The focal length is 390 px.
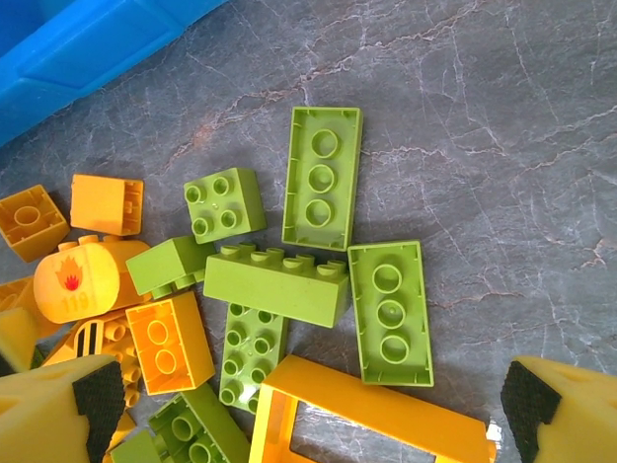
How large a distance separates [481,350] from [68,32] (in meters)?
0.23

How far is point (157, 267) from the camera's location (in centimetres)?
18.8

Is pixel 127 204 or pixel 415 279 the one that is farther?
pixel 127 204

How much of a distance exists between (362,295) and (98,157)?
0.18 metres

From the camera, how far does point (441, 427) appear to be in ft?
0.53

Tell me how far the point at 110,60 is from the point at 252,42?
0.231 ft

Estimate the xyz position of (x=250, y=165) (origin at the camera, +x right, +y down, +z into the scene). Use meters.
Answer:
(-0.030, -0.035, 0.202)

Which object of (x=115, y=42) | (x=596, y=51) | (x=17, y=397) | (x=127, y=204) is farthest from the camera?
(x=127, y=204)

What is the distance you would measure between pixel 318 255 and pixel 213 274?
2.02 inches

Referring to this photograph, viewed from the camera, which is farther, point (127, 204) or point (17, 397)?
point (127, 204)

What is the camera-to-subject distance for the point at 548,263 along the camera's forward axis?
6.32 inches

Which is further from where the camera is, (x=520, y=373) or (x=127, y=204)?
(x=127, y=204)

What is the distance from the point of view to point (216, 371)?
220 millimetres

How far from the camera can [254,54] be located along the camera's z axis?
197 mm

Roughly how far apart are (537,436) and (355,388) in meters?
0.11

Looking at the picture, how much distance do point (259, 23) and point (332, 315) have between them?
0.15m

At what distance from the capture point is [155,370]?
20.7 cm

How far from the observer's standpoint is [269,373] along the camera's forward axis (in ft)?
0.59

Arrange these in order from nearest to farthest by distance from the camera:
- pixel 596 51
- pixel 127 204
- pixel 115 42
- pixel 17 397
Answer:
pixel 17 397 < pixel 596 51 < pixel 115 42 < pixel 127 204

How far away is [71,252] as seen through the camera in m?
0.21

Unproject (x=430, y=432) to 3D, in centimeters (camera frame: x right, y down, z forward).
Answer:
(5.1, 8.3, 15.9)

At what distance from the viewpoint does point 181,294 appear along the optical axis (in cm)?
20.5

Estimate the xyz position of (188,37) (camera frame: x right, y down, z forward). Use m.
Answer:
(-0.066, -0.106, 0.208)
